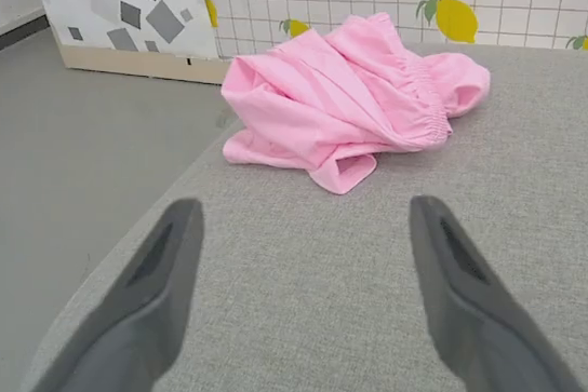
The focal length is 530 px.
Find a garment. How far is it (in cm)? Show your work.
Position in the image: (336, 99)
Edge pixels: (224, 151), (466, 56)
Size in the image = √((466 − 224)² + (151 − 56)²) = 260 px
Actual size ≈ 20.3 cm
Depth = focal length × actual size / size in the image = 530 × 20.3 / 260 = 41.4 cm
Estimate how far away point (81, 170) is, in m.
1.174
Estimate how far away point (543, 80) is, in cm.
45.5
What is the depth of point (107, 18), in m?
1.420
